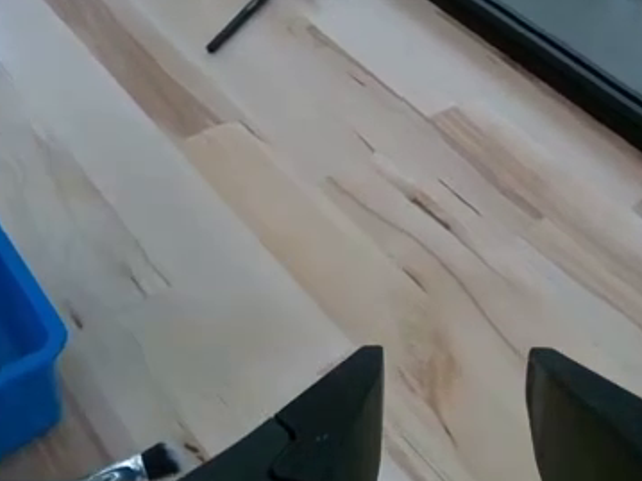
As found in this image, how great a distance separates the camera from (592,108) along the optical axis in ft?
1.165

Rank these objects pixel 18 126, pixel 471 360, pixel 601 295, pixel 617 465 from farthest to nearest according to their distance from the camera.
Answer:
pixel 18 126, pixel 601 295, pixel 471 360, pixel 617 465

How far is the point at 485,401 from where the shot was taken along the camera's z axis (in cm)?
22.8

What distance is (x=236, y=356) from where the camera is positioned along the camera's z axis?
0.783 feet

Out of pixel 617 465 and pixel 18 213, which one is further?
pixel 18 213

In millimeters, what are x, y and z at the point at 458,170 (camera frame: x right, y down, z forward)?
(76, -39, 317)

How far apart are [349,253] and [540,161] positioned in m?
0.134

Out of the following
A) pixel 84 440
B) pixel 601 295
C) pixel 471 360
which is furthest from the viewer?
pixel 601 295

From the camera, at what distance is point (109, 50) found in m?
0.364

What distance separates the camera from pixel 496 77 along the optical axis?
1.234 feet

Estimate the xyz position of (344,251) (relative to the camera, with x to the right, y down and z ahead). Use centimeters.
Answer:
(1.2, 0.5, 27.6)

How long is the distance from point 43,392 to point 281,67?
23.9 cm

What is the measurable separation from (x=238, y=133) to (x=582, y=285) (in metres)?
0.196

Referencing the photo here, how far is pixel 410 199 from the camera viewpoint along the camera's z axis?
0.300 meters

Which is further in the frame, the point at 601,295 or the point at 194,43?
the point at 194,43

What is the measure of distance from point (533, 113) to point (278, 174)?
16.8cm

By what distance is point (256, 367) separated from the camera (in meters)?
0.236

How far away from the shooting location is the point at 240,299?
256 mm

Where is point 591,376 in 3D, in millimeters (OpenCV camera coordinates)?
(42, 21, 84)

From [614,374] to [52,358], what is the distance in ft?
0.704

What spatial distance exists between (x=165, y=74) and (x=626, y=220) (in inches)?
10.75

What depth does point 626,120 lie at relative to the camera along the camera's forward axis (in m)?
0.341

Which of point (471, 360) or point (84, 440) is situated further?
point (471, 360)
